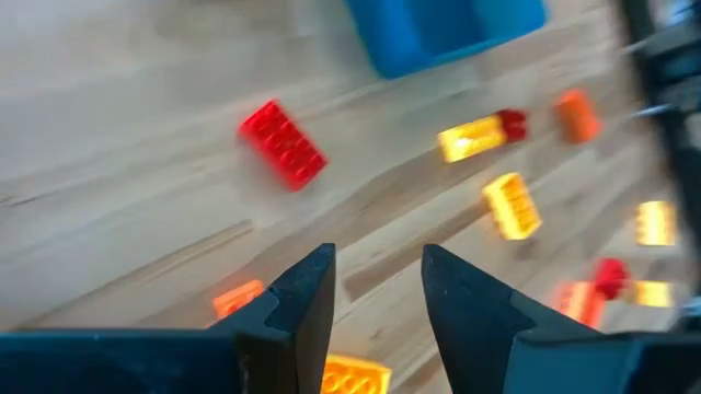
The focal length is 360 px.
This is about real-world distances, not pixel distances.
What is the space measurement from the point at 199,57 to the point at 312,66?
8.9 cm

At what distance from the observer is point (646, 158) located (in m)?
0.558

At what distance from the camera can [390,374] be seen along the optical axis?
1.013ft

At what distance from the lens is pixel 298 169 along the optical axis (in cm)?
26.6

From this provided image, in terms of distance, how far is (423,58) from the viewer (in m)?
0.277

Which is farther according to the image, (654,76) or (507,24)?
(654,76)

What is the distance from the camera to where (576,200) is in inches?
18.08

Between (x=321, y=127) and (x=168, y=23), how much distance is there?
0.434 ft

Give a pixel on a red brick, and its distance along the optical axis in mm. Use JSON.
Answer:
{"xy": [283, 145], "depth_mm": 262}

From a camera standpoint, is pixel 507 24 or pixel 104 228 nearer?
pixel 104 228

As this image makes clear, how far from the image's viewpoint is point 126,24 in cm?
23.8

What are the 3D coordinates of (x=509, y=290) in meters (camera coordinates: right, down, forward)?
(0.033, 0.019, 0.075)

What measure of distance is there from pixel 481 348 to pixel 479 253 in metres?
0.319

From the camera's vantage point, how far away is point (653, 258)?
0.539 meters

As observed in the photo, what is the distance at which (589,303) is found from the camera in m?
0.415

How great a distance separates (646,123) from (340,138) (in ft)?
1.833

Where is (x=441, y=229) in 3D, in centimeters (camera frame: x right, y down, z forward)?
(8.7, 2.8, 34.9)
